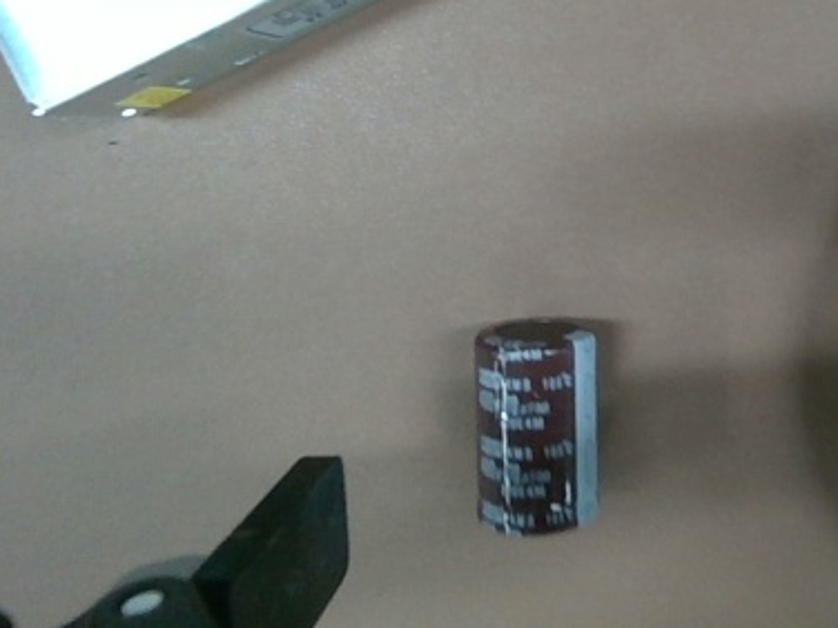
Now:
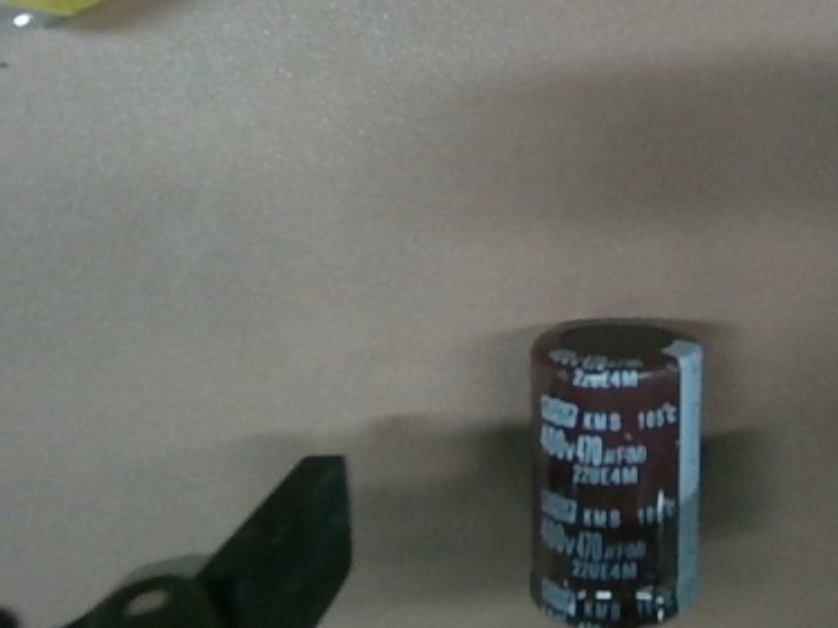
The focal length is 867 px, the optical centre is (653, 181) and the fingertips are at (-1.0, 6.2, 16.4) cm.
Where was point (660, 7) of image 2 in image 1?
[570, 91]
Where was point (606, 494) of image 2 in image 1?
[522, 436]
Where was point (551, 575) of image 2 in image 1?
[488, 497]
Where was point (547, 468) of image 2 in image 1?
[483, 420]
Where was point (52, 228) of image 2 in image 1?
[145, 255]
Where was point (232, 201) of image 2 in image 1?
[269, 235]
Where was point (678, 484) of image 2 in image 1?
[575, 430]
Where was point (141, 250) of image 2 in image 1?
[206, 271]
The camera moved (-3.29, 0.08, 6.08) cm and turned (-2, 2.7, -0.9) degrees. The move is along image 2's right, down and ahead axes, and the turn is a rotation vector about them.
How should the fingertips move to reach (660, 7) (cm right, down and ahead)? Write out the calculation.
Match in image 1: (570, 91)
Lens distortion: small
With the camera's turn undone = (570, 91) rotated by (2, -2.7, 0.9) degrees = (530, 58)
Disparity in x = 530 - 660 = -130 px
Pixels from centre = 530 - 653 = -123 px
Depth = (focal length × move right - pixels from centre × move ahead) / disparity = (867 × (-3.29) - (-123) × 6.08) / (-130) = (-2852.43 - (-747.84)) / (-130) = -2104.59 / (-130) = 16.2 cm
Right of the camera = (x - centre x) × depth / focal length = (660 - 653) × 16.2 / 867 = 0.1 cm
Down from the camera = (y - centre y) × depth / focal length = (7 - 181) × 16.2 / 867 = -3.3 cm
From the fingertips = (right, down, depth) - fingertips = (0.1, -3.3, 16.2) - (-1.0, 6.2, 16.4) = (1.1, -9.5, -0.2) cm
If I closed now, would that point be between the fingertips? no
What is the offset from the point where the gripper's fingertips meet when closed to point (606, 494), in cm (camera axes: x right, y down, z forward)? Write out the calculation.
Match in image 1: (522, 436)
Lens distortion: small
With the camera's turn undone = (522, 436) rotated by (2, -2.7, 0.9) degrees = (478, 403)
Disparity in x = 478 - 606 = -128 px
Pixels from centre = 478 - 653 = -175 px
Depth = (focal length × move right - pixels from centre × move ahead) / disparity = (867 × (-3.29) - (-175) × 6.08) / (-128) = (-2852.43 - (-1064)) / (-128) = -1788.43 / (-128) = 14.0 cm
Right of the camera = (x - centre x) × depth / focal length = (606 - 653) × 14.0 / 867 = -0.8 cm
Down from the camera = (y - centre y) × depth / focal length = (494 - 181) × 14.0 / 867 = 5.1 cm
From the fingertips = (right, down, depth) - fingertips = (-0.8, 5.1, 14.0) - (-1.0, 6.2, 16.4) = (0.2, -1.1, -2.4) cm
If I closed now, would that point be between the fingertips? maybe
